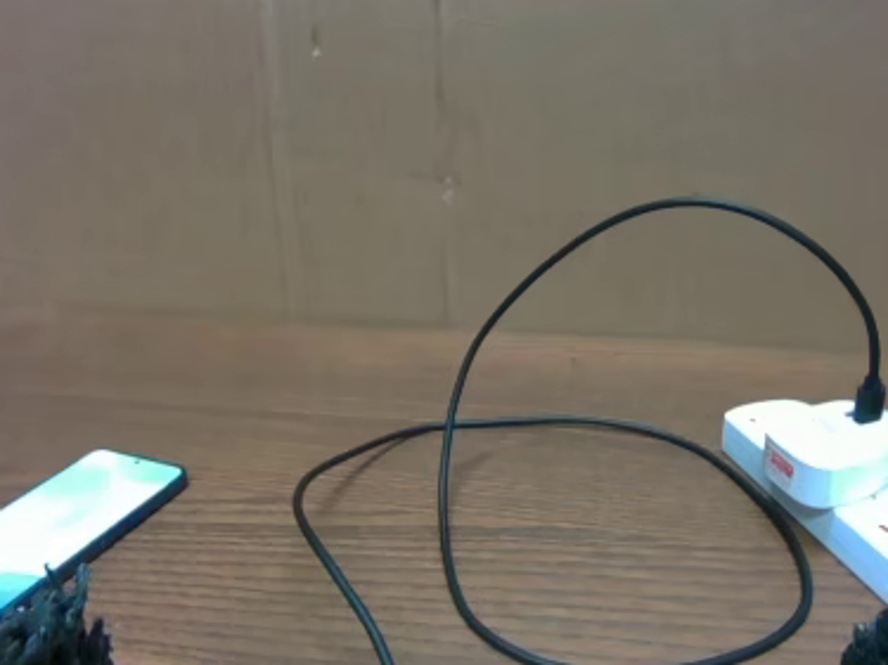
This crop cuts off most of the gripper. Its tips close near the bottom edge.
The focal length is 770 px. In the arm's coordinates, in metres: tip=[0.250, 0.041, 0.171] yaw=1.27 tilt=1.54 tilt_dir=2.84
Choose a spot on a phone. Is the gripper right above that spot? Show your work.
Phone: at (29, 545)
Going straight down, the gripper lands: below the picture
Offset right in the picture ~ -0.244 m
Offset up in the picture ~ 0.239 m
Picture right, in the arm's axes = (cos(yaw), sin(yaw)) = (cos(1.27), sin(1.27)) = (0.296, 0.955)
Picture up, in the arm's axes = (-sin(yaw), cos(yaw)) = (-0.955, 0.296)
Move = offset right * picture right + offset up * picture up = -0.244 * (0.296, 0.955) + 0.239 * (-0.955, 0.296) = (-0.300, -0.162) m
New position = tip + move = (0.250, 0.041) + (-0.300, -0.162) = (-0.050, -0.121) m
Distance to move = sqrt((-0.300)**2 + (-0.162)**2) = 0.341 m
Lined up (within 0.02 m)? 0.341 >= 0.02, so no
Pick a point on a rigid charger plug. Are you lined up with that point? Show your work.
Rigid charger plug: at (827, 462)
Going straight down, the gripper lands: below the picture
Offset right in the picture ~ 0.154 m
Offset up in the picture ~ 0.238 m
Picture right, in the arm's axes = (cos(yaw), sin(yaw)) = (cos(1.27), sin(1.27)) = (0.296, 0.955)
Picture up, in the arm's axes = (-sin(yaw), cos(yaw)) = (-0.955, 0.296)
Move = offset right * picture right + offset up * picture up = 0.154 * (0.296, 0.955) + 0.238 * (-0.955, 0.296) = (-0.182, 0.218) m
New position = tip + move = (0.250, 0.041) + (-0.182, 0.218) = (0.068, 0.259) m
Distance to move = sqrt((-0.182)**2 + 0.218**2) = 0.284 m
Lined up (within 0.02 m)? 0.284 >= 0.02, so no
